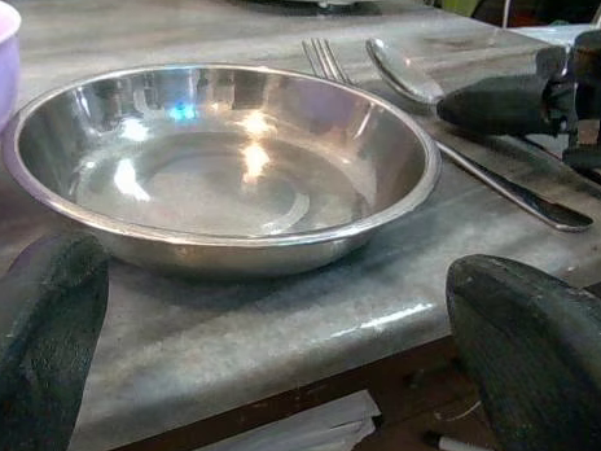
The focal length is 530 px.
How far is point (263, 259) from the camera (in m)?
0.155
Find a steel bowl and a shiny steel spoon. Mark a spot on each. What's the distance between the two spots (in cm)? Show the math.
Steel bowl: at (215, 170), depth: about 23.3 cm
Shiny steel spoon: at (555, 214), depth: about 21.7 cm
Difference across the image: about 14.3 cm
Depth difference = 23.3 - 21.7 = 1.6 cm
Distance = sqrt(difference across the image^2 + depth difference^2) = sqrt(14.3^2 + 1.6^2) = 14.4 cm
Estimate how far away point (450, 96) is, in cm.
28.4
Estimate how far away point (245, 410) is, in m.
0.150
